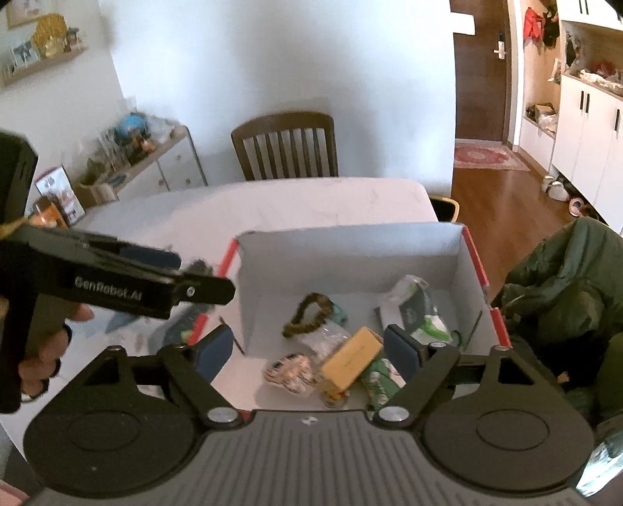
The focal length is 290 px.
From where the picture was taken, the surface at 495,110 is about 85 inches away.
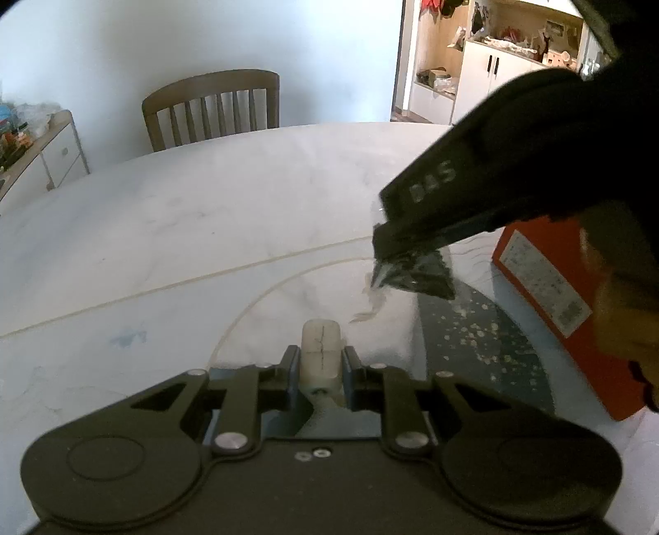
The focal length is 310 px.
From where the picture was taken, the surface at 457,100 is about 75 inches away.
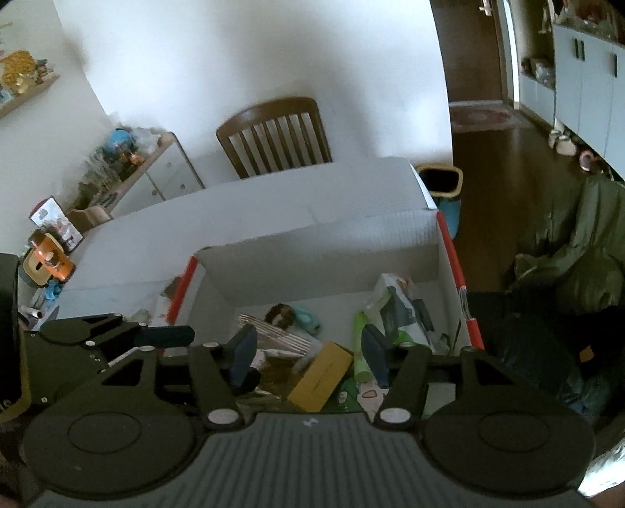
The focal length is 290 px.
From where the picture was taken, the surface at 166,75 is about 40 inches away.
